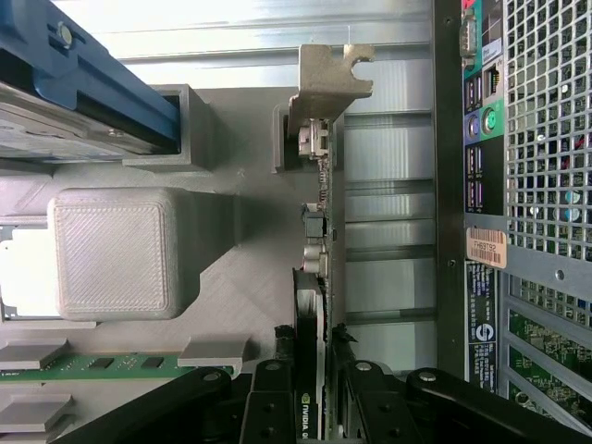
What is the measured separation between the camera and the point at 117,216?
7.4 centimetres

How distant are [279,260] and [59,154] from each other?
125mm

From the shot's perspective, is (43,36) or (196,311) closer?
(43,36)

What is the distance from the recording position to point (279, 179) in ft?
0.70

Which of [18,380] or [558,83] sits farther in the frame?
[18,380]

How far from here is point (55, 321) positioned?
0.676 feet

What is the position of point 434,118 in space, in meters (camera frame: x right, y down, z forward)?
(0.077, -0.059, 0.201)

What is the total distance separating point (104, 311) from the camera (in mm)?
76

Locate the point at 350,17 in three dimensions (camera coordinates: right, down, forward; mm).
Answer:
(32, -123, 212)

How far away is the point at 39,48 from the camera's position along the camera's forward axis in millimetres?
79

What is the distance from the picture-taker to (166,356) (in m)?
0.21

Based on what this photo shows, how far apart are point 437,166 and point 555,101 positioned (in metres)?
0.07

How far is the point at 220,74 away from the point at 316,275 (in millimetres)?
141

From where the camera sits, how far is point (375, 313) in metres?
0.23

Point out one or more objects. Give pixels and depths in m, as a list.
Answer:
- gpu [324,231]: 0.138 m

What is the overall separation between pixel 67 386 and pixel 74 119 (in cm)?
18.9

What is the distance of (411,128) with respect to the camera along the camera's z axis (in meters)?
0.22
